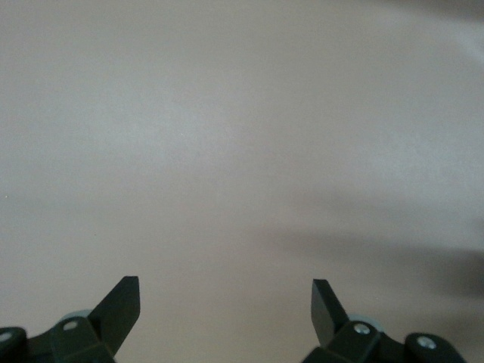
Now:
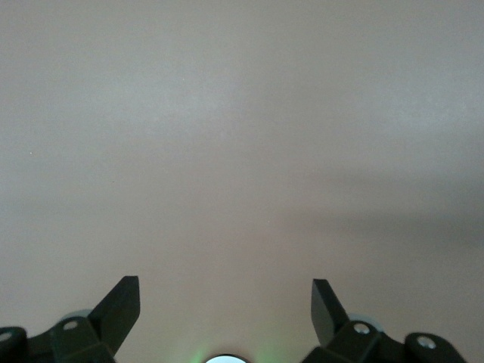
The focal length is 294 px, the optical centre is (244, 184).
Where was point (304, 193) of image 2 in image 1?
[301, 263]
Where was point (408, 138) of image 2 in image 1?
[411, 214]
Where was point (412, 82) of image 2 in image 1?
[417, 158]
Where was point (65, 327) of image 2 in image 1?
on the gripper
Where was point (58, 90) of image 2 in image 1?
[46, 133]
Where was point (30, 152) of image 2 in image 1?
[6, 195]
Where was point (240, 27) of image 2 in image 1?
[246, 88]
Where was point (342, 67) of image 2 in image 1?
[348, 137]
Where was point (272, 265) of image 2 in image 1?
[261, 338]
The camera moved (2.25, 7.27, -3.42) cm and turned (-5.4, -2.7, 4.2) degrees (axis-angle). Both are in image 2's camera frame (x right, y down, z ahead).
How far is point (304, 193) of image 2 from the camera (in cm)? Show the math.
In image 1: (301, 263)
Lens distortion: small
Without the rotation = (301, 263) rotated by (5.4, 2.7, -4.2) degrees = (319, 230)
Disparity in y = 230 - 193 = 37 px
Pixels from centre = 230 - 184 = 46 px
Depth = (focal length · move down - pixels from centre · move ahead) / disparity = (294 · 7.27 - 46 · (-3.42)) / 37 = (2137.38 - (-157.32)) / 37 = 2294.7 / 37 = 62.0 cm
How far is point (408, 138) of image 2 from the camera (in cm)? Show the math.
In image 1: (411, 214)
Lens distortion: small
Without the rotation = (411, 214) rotated by (5.4, 2.7, -4.2) degrees = (430, 174)
Disparity in y = 174 - 138 = 36 px
Pixels from centre = 174 - 184 = -10 px
Depth = (focal length · move down - pixels from centre · move ahead) / disparity = (294 · 7.27 - (-10) · (-3.42)) / 36 = (2137.38 - 34.2) / 36 = 2103.18 / 36 = 58.4 cm
